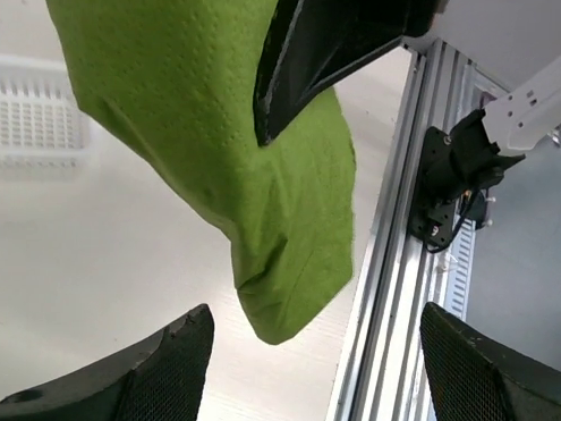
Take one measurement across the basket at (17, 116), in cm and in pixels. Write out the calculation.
Real span ~ 10.8 cm
Edges: (22, 58), (22, 167)
Span in pixels = 167 - 58 = 109 px
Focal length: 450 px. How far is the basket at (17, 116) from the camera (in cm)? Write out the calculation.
Depth = focal length * real span / span in pixels = 450 * 10.8 / 109 = 44.6 cm
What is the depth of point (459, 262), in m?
0.641
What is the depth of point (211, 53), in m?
0.079
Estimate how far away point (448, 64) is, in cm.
78.1
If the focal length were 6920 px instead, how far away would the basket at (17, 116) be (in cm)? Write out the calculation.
Depth = focal length * real span / span in pixels = 6920 * 10.8 / 109 = 685.7 cm
